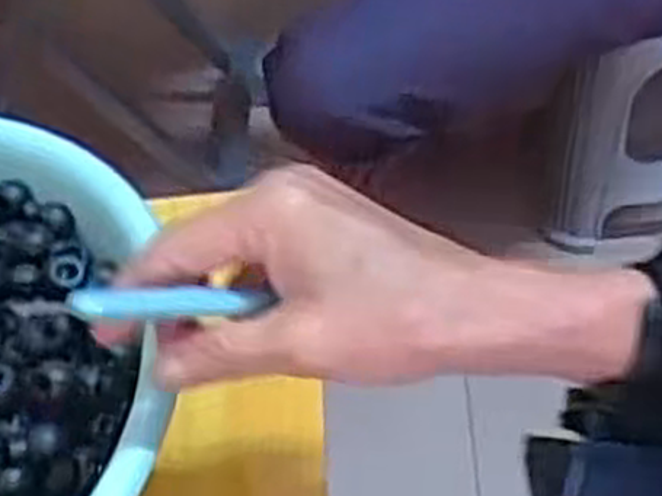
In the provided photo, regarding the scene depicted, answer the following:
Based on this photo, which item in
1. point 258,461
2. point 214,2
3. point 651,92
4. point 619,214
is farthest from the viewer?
point 214,2

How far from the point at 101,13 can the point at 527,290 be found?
1055 mm

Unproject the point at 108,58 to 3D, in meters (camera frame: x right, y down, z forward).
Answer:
(-0.265, -0.226, 1.381)

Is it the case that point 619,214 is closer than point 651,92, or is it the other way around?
point 651,92

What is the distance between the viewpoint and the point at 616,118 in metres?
1.093

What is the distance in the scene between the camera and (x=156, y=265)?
1.218 feet

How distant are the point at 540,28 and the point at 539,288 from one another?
620 millimetres

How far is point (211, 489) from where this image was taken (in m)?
0.497

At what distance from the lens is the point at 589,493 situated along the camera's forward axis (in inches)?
15.13

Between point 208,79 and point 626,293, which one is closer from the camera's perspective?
point 626,293

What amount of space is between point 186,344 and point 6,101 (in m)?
0.836

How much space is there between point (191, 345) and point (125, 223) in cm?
13.0

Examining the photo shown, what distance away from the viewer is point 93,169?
504mm

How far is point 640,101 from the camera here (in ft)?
3.529

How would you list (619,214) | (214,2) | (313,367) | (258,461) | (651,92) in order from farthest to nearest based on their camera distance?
(214,2) > (619,214) > (651,92) > (258,461) > (313,367)

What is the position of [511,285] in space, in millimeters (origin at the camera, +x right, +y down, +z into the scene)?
(57, 12, 363)

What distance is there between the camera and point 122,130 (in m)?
1.175

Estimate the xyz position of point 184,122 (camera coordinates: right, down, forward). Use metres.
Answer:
(-0.182, -0.155, 1.436)

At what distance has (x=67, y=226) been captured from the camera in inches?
20.12

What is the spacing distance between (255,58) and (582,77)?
43.2 cm

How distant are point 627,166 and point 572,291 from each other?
2.654 ft

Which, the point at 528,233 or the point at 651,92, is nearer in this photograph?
the point at 651,92

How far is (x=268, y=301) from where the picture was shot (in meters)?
0.378
